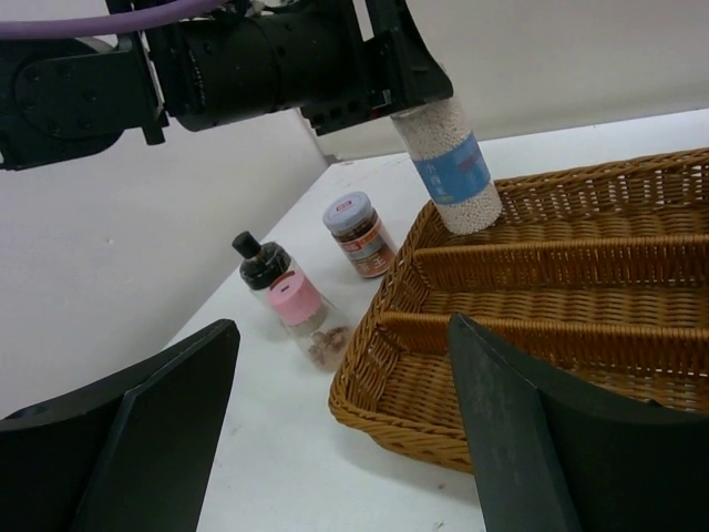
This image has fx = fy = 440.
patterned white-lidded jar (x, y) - [355, 231]
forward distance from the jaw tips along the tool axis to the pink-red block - No pink-red block visible
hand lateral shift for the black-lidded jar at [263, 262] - 10 cm to the left
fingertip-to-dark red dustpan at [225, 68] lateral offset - Dark red dustpan not visible
